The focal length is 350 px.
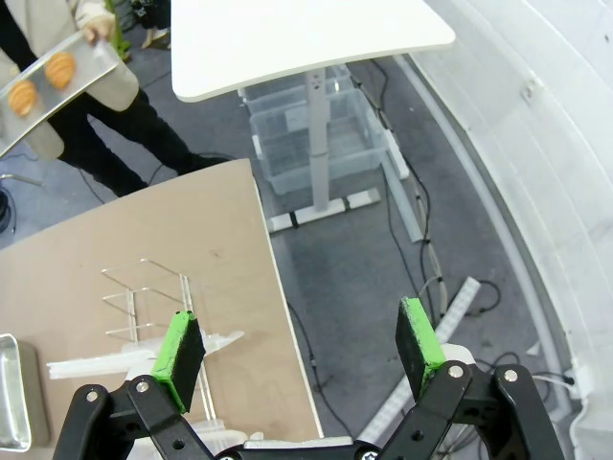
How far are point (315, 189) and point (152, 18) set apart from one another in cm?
186.7

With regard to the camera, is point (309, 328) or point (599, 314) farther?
point (309, 328)

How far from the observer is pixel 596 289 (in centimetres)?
92.1

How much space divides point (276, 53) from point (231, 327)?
1.734 ft

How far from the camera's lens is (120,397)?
0.085m

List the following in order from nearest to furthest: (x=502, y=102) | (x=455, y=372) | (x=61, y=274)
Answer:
(x=455, y=372) → (x=61, y=274) → (x=502, y=102)

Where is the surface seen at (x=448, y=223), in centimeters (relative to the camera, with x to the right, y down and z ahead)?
(65.1, -5.8, 155.3)

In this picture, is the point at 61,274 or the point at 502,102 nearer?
the point at 61,274

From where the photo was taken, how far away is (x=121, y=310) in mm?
439

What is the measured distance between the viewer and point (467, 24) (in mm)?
1236

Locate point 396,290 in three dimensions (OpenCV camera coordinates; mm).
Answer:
(367, 235, 1449)

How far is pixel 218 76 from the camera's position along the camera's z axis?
2.017 feet

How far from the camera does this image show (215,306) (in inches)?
17.43

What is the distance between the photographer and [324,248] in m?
1.542

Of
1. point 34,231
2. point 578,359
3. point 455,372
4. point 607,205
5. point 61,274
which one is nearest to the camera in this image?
point 455,372

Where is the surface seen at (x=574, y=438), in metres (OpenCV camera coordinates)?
(1.098, 0.842, 0.961)

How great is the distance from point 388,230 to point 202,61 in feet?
3.759

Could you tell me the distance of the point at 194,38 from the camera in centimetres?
67.8

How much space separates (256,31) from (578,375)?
63.00 inches

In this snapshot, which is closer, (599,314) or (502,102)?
(599,314)

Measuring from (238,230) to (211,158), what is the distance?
124.9 cm

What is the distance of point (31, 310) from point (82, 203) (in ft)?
4.646

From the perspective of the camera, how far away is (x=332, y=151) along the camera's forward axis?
65.33 inches
